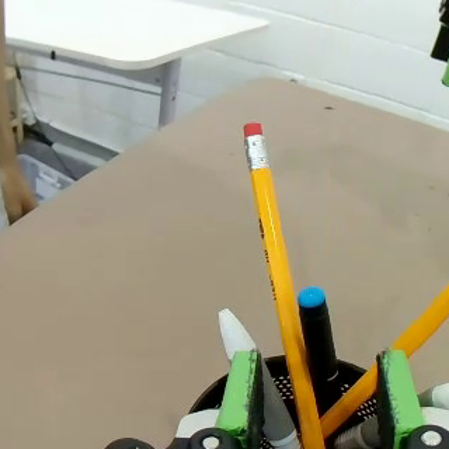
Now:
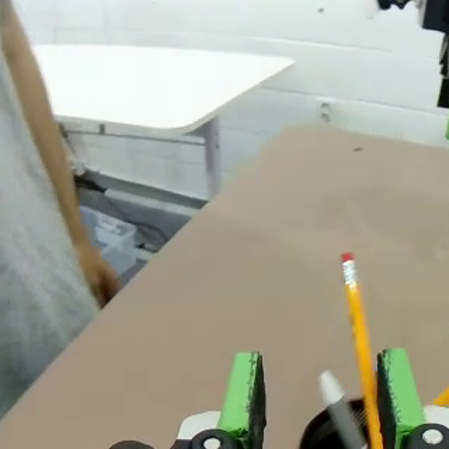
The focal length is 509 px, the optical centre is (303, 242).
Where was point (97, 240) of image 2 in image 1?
[35, 191]
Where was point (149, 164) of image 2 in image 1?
[102, 121]
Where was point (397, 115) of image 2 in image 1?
[366, 102]
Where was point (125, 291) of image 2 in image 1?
[42, 212]
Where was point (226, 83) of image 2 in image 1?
[195, 31]
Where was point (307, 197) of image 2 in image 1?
[269, 144]
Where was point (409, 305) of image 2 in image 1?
[377, 271]
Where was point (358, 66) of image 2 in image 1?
[333, 46]
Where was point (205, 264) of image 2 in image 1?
[141, 195]
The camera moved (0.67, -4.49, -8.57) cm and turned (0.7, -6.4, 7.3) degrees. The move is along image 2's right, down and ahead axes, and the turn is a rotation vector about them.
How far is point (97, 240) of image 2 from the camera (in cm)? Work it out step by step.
In image 1: (35, 191)
Lens distortion: too large to triangulate
Depth by eye ≈ 185.1 cm
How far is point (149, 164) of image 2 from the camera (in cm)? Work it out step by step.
In image 1: (102, 121)
Lens distortion: too large to triangulate
Depth by eye ≈ 222.5 cm
